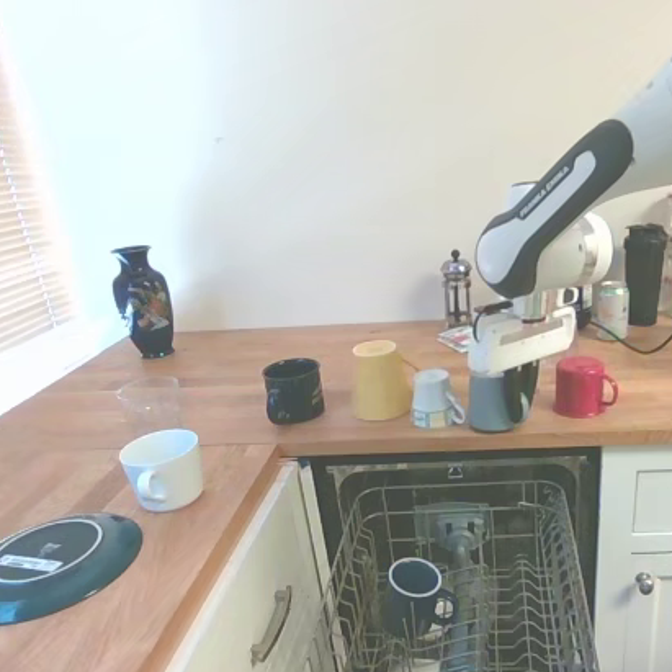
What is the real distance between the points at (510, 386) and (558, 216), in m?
0.341
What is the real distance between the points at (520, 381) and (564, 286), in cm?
19.8
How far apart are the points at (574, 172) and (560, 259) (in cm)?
12.8
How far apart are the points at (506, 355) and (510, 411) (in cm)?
11.9
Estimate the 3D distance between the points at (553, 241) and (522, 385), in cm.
29.8
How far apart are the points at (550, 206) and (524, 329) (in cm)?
26.0
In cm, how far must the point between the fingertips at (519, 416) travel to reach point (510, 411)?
1.7
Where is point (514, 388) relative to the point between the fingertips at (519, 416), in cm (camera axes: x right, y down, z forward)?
-1.2, -4.3, -3.6
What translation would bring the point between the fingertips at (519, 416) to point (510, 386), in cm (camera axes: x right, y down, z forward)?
-1.6, -4.6, -3.1
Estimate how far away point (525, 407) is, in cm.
100.3
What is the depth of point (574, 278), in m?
0.807
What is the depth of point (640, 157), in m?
0.628
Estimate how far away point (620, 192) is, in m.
0.661
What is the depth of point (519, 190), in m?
0.858
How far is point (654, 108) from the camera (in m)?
0.613
